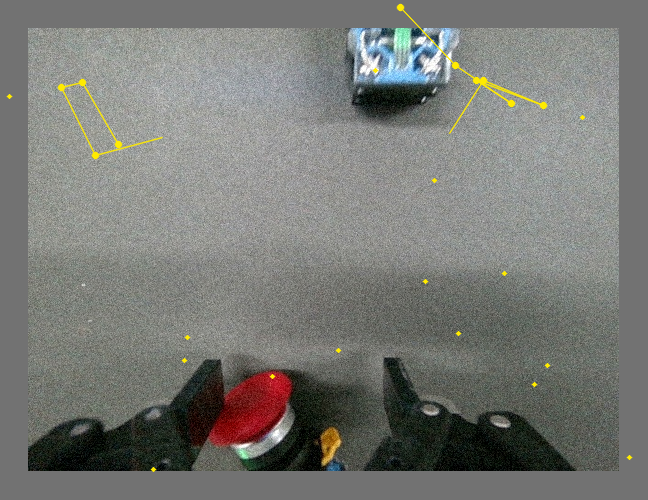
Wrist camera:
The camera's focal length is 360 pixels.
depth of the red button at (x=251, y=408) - 14.2cm
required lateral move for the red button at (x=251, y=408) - Left
